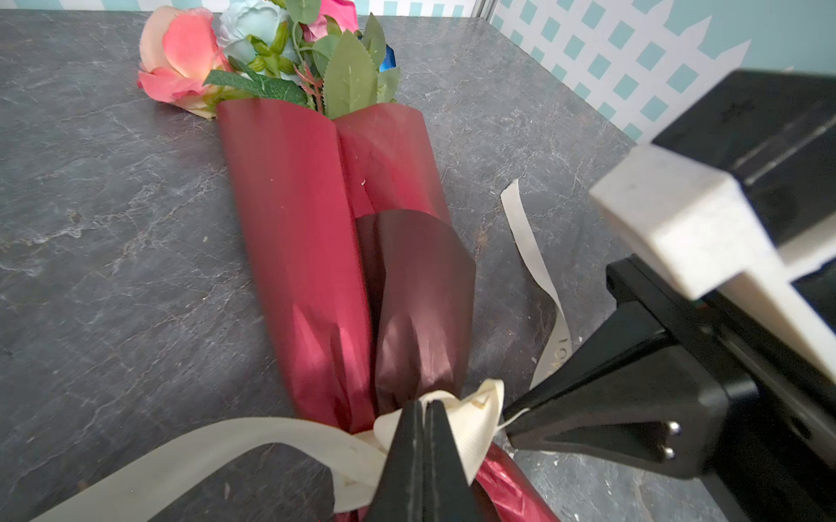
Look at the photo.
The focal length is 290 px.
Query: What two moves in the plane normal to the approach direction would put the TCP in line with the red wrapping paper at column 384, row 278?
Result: left by 2.0cm; up by 0.4cm
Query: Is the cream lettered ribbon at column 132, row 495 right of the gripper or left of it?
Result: left
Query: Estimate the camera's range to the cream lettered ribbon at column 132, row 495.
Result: about 13.2cm
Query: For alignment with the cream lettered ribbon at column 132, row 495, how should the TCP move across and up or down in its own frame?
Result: left by 13.1cm; down by 6.4cm
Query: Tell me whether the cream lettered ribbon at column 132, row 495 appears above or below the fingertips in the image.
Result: below
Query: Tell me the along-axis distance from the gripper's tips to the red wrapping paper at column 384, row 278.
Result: about 7.6cm
